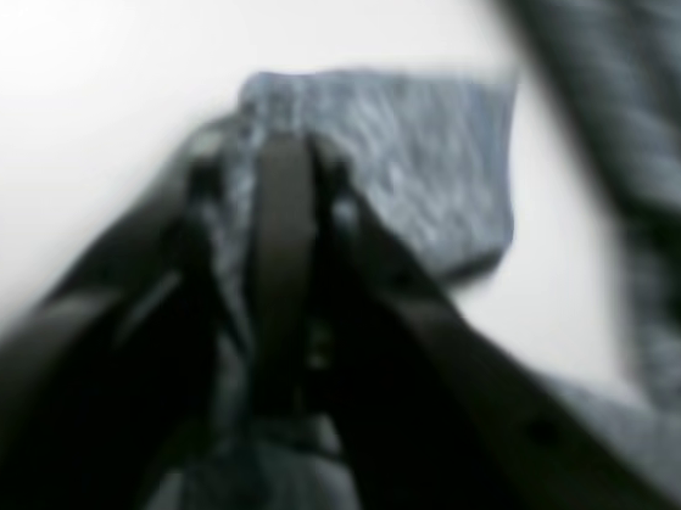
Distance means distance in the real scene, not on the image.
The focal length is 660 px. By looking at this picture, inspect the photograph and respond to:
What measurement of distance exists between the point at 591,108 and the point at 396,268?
0.150 meters

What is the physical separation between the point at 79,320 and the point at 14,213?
4.5cm

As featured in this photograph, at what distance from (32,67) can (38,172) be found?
1.9cm

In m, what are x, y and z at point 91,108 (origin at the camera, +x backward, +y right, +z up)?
(-0.116, -0.046, 0.027)

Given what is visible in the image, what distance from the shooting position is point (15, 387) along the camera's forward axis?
6.3cm

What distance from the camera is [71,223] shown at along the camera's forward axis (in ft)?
0.370

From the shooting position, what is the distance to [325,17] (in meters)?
0.152

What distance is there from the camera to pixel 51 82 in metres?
0.112

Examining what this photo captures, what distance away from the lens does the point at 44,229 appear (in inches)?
4.32

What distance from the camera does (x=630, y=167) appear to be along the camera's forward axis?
22.2 centimetres

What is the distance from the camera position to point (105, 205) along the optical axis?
0.117 meters

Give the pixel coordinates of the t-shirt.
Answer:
(395, 163)

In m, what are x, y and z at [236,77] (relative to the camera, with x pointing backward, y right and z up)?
(-0.136, -0.022, 0.038)

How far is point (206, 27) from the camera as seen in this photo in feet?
0.433
